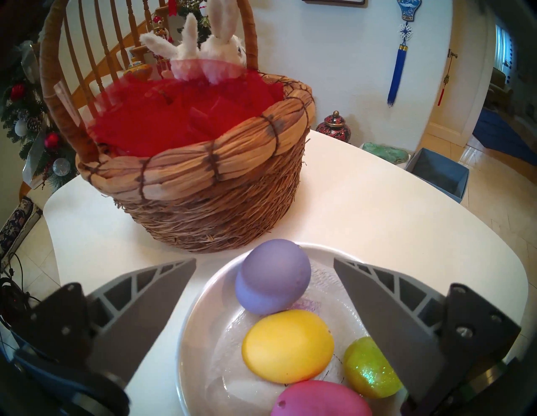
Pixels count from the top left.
> 3.4 centimetres of clearance, enough for the purple egg? Reply YES or NO.
NO
> How far apart, point to point, are the purple egg @ (273,276) and the white bowl @ (203,304)? Use centimetres. Leave out the unit.
5.0
